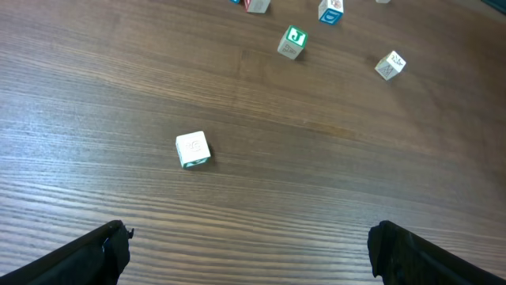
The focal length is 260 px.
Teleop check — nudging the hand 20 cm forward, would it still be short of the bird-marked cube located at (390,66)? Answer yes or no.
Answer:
Yes
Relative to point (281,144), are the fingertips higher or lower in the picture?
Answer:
Lower
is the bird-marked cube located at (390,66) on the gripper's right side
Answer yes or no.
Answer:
Yes
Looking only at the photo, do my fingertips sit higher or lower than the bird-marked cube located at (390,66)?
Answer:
Lower
